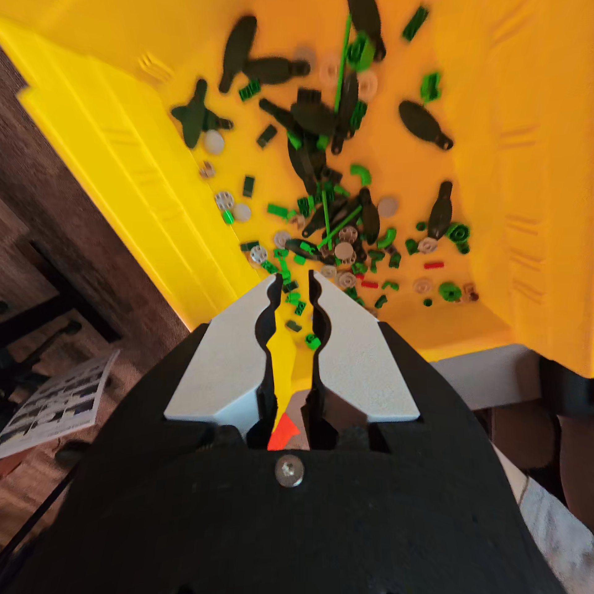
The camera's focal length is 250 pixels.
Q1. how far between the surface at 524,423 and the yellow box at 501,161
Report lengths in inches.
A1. It's about 19 in.

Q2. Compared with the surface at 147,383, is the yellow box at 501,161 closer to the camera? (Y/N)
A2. N.

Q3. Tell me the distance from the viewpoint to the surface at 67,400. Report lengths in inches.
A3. Close to 34 in.

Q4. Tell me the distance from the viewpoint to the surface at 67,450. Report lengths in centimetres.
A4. I'd say 180 cm.

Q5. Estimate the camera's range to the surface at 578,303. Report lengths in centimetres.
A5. It's 13 cm away.

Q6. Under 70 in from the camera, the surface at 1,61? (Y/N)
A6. Y.

